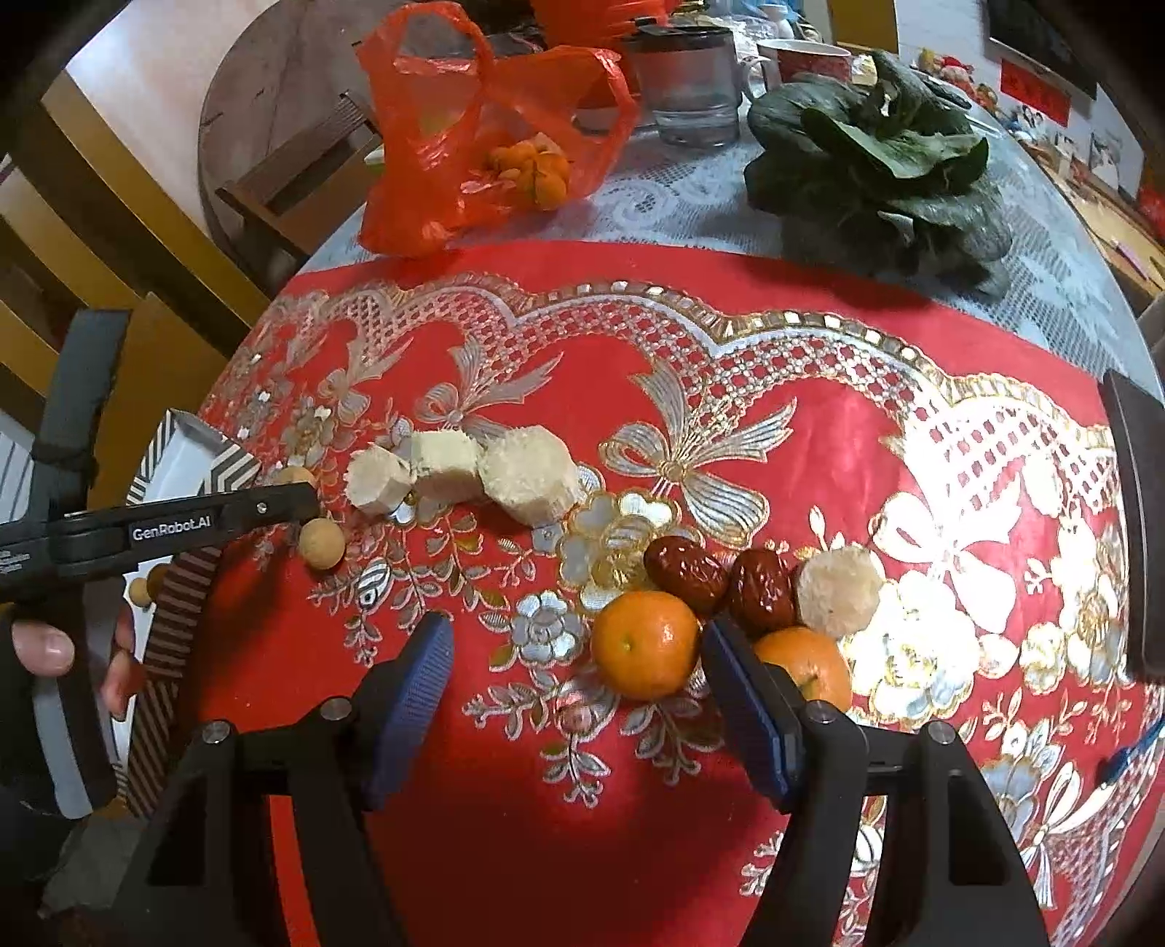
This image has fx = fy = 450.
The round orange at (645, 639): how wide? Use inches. I'd say 1.2 inches.
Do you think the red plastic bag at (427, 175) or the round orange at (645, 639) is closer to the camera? The round orange, it seems.
